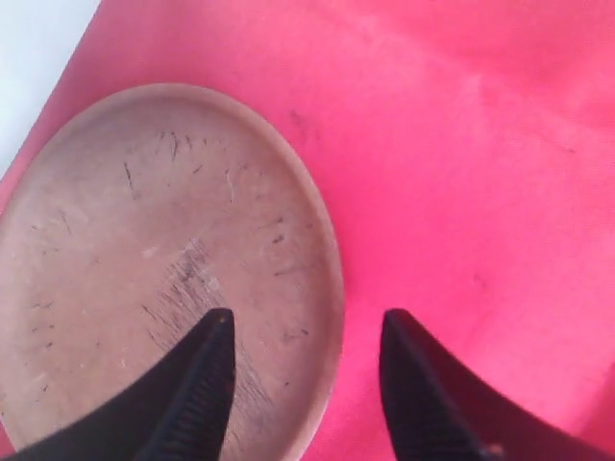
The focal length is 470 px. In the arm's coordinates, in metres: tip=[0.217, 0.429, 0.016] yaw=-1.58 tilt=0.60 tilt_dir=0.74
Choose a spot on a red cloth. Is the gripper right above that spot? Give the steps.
Red cloth: at (449, 125)
Where the gripper would land: (329, 327)
Offset right in the image ~ 0.031 m
Offset up in the image ~ 0.059 m
Image right, in the arm's axes = (cos(yaw), sin(yaw)) = (cos(-1.58), sin(-1.58)) = (-0.009, -1.000)
Image up, in the arm's axes = (-sin(yaw), cos(yaw)) = (1.000, -0.009)
Move = offset right * image right + offset up * image up = 0.031 * (-0.009, -1.000) + 0.059 * (1.000, -0.009) = (0.059, -0.032) m
Goal = tip + move = (0.217, 0.429) + (0.059, -0.032) = (0.276, 0.397) m
Length of the move = sqrt(0.059**2 + (-0.032)**2) = 0.067 m
Lined up (within 0.02 m)? 0.067 >= 0.02, so no
